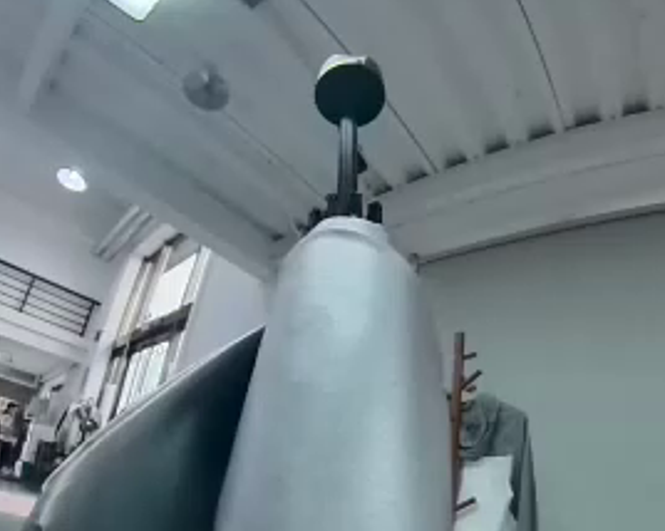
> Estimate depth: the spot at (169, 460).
around 8.6cm
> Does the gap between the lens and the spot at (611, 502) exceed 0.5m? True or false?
true
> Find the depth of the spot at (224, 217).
around 267.1cm
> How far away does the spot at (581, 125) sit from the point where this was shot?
around 174.6cm
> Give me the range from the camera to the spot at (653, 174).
around 152.2cm
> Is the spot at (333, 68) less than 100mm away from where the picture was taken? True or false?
false
